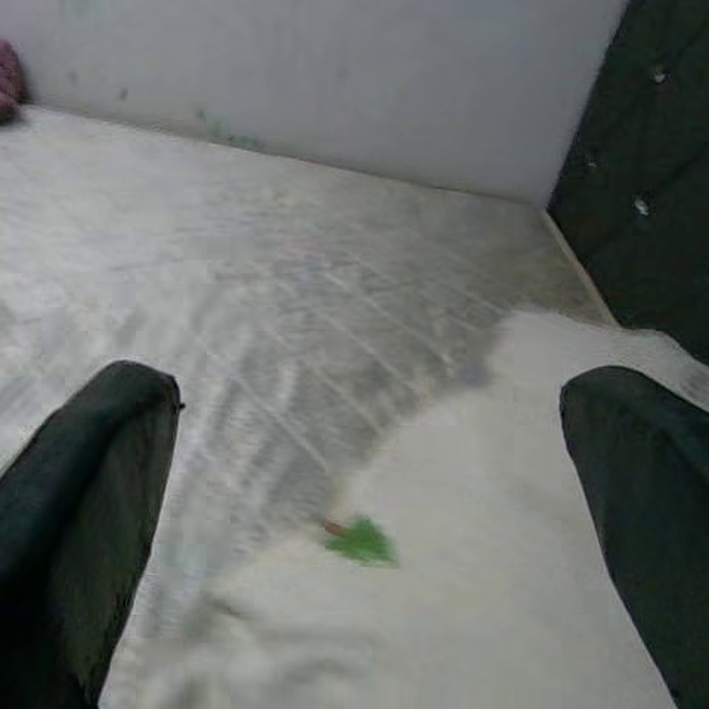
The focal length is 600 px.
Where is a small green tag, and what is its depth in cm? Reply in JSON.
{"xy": [359, 542], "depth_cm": 37.5}
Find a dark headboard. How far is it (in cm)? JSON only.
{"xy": [674, 203], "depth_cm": 88.1}
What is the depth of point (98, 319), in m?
0.742
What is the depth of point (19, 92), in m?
1.360
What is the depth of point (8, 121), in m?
1.272
